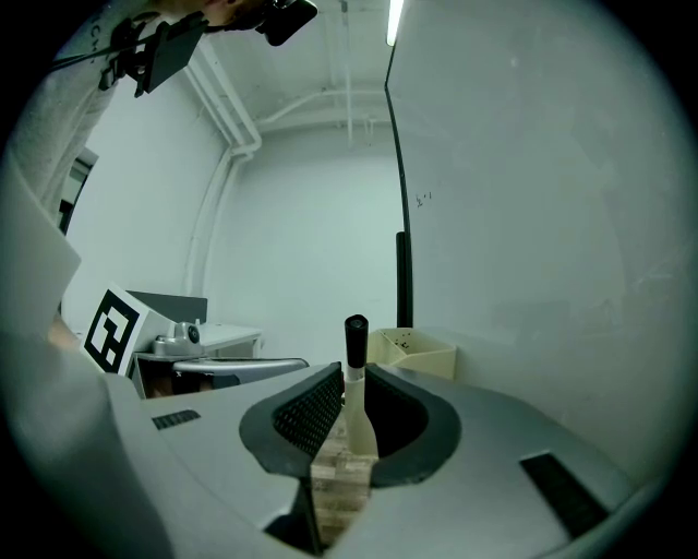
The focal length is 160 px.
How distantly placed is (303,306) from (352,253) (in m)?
0.716

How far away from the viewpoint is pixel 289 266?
5.361ft

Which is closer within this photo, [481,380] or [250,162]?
[481,380]

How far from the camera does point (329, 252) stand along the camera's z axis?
1.644 meters

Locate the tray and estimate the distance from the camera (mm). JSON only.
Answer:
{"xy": [420, 354], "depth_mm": 133}

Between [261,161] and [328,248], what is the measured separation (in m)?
1.680

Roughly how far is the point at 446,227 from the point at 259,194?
2.237 metres

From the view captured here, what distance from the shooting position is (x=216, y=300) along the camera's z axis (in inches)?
62.86

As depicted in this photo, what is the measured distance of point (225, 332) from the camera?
3.891 ft

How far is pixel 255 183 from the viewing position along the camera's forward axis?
1783mm

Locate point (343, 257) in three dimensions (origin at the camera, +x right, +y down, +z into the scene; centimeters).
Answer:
(-7.5, -21.0, 163.7)

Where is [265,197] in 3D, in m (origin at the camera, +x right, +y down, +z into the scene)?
(-1.027, -0.981, 1.749)

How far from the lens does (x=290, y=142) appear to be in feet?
6.148

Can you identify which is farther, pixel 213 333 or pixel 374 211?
pixel 374 211

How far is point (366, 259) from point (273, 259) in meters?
0.984

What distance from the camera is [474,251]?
0.405 ft

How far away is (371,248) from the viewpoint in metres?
1.642

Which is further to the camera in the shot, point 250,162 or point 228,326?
point 250,162
